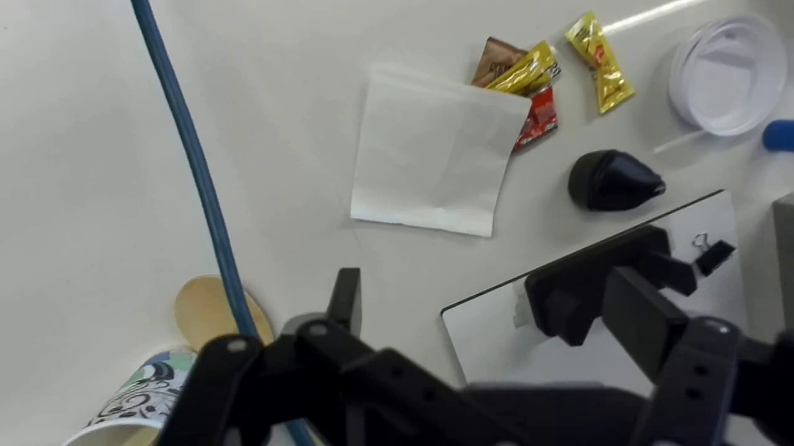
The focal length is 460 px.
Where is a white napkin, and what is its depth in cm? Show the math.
Position in the image: (442, 126)
Opposite edges: (360, 140), (505, 167)
Apparent span = √((505 - 360)² + (167 - 140)²) = 147 px
Physical span ≈ 12.0 cm
Distance from the camera = focal length × physical span / apparent span = 460 × 12.0 / 147 = 37.6 cm
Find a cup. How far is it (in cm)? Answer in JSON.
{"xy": [128, 422], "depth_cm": 25.1}
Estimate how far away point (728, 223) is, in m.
0.425
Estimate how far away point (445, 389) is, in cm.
8.7
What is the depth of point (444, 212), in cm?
37.8
